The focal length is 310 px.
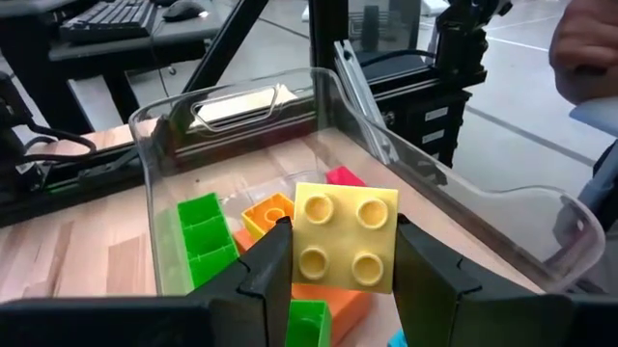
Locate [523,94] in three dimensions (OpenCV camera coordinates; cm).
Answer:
(153.1, -58.9, 223.8)

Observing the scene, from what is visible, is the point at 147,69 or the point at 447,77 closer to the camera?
the point at 447,77

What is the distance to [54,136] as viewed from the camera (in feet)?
1.22

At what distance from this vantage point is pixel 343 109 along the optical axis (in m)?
0.37

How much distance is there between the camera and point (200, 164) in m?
0.35

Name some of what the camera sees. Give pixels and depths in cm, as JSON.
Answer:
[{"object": "yellow brick", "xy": [345, 239], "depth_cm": 9.8}]

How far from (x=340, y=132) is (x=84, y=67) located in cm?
60.3

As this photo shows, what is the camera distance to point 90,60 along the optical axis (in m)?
0.65

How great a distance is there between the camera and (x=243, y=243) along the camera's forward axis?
8.30 inches

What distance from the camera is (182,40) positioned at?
687 millimetres

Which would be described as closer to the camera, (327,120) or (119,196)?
(119,196)

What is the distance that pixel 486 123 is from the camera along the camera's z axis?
78.67 inches

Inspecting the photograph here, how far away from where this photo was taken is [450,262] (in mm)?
72

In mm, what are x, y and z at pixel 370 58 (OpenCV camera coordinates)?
(101, -204, 539)

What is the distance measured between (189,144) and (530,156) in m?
1.90

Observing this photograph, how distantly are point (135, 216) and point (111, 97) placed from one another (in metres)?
1.12

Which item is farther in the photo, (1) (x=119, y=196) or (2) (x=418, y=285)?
(1) (x=119, y=196)
